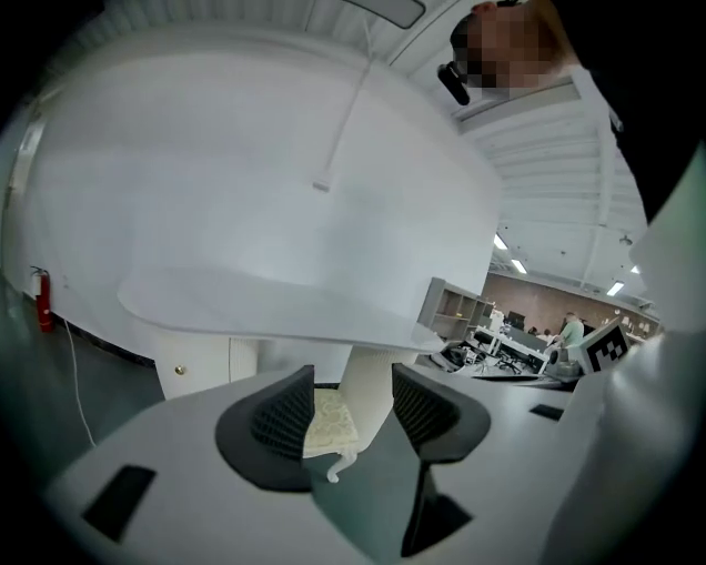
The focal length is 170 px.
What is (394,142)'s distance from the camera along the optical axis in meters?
0.887

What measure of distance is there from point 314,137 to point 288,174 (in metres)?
0.266

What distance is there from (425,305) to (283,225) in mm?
1171

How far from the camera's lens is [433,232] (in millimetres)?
1172

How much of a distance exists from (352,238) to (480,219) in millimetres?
1455

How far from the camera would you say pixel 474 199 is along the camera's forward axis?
52.21 inches

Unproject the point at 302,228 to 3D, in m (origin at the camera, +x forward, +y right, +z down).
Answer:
(0.808, -0.256, -0.276)

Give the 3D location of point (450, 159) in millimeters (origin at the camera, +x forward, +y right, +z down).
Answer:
(1099, 811, -1034)

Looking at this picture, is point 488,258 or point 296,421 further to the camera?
point 488,258

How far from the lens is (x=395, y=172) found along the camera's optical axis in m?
0.939

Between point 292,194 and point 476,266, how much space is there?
182.5cm

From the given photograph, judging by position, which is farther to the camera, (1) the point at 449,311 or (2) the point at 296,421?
(1) the point at 449,311

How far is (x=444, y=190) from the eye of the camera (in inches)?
44.80

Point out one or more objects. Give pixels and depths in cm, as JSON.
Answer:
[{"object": "stool", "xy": [328, 425], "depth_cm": 46.2}]

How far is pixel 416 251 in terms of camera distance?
114.2cm

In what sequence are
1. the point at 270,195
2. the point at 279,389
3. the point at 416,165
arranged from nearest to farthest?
the point at 279,389 < the point at 270,195 < the point at 416,165

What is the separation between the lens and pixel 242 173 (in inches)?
24.81

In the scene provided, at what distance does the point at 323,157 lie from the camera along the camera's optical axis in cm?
75.9
